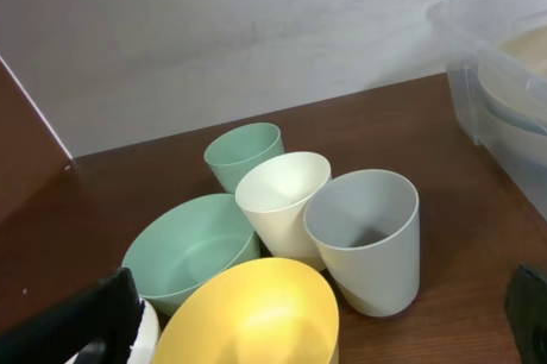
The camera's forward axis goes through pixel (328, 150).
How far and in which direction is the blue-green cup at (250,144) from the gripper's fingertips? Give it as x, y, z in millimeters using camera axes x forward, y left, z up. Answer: (315, 81, 40)
